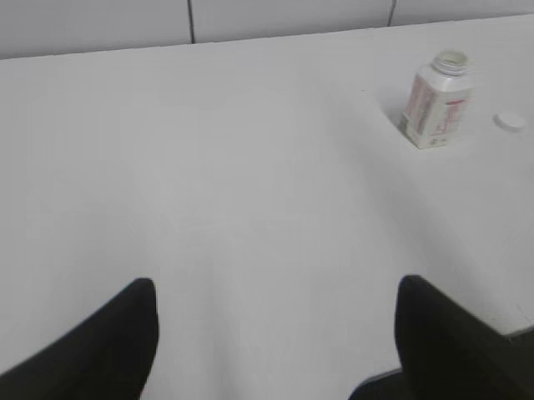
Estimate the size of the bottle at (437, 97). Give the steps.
Real span: about 12.7 cm
Endpoints: (418, 147), (456, 51)
Apparent span = sqrt((456 - 418)^2 + (147 - 51)^2) = 103 px
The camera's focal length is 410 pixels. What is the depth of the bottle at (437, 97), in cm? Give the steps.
Distance = focal length * real span / apparent span = 410 * 12.7 / 103 = 50.6 cm
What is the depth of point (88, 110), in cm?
58.8
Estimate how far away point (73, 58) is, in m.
0.683
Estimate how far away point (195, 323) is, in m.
0.374
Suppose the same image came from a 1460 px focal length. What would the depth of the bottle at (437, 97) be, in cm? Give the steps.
Distance = focal length * real span / apparent span = 1460 * 12.7 / 103 = 180.0 cm
